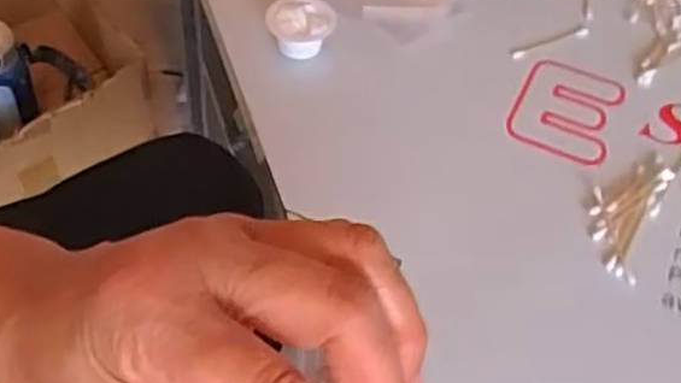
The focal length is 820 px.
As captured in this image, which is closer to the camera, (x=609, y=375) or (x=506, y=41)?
(x=609, y=375)

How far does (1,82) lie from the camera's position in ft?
3.294

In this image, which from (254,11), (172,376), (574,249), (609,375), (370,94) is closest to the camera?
(172,376)

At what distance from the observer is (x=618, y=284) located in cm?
54.6

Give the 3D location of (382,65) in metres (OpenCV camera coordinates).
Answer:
(0.031, -0.098, 0.641)

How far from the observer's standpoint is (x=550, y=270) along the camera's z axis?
1.802 feet

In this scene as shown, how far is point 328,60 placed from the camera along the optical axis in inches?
25.42

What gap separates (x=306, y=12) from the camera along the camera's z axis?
2.099ft

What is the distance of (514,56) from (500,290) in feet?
0.695

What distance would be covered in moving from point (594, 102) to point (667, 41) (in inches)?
3.61

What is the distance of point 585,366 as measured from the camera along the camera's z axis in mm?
507

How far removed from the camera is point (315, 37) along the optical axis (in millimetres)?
628

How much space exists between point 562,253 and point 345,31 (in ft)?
0.794

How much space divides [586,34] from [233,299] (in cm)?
53.9

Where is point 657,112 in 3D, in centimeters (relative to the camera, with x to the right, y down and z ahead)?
(22.8, -6.0, 63.6)

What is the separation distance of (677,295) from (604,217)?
6.2cm

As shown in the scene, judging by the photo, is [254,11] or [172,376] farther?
[254,11]

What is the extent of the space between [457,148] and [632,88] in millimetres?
150

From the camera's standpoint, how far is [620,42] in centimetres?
67.6

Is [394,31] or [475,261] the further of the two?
[394,31]

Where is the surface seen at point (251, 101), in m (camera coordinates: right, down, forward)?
(-0.069, -0.069, 0.620)

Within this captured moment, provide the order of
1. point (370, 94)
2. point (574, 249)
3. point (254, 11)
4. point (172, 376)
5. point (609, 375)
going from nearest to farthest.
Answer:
point (172, 376)
point (609, 375)
point (574, 249)
point (370, 94)
point (254, 11)

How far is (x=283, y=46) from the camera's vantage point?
628 mm
